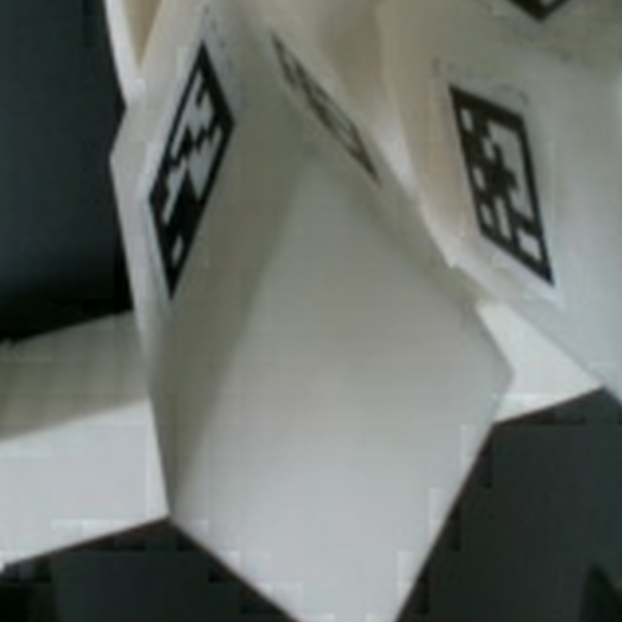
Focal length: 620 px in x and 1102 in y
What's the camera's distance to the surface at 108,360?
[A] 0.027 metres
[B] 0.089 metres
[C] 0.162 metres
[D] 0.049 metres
C
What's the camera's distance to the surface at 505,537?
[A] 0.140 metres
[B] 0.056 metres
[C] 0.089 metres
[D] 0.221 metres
D
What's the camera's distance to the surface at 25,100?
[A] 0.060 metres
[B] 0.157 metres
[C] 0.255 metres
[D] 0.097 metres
B
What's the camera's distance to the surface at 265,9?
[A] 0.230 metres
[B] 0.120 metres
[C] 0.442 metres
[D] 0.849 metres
B
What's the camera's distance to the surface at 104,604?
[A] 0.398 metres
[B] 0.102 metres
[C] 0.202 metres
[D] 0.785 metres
C
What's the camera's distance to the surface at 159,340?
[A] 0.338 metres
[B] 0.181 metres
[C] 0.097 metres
C
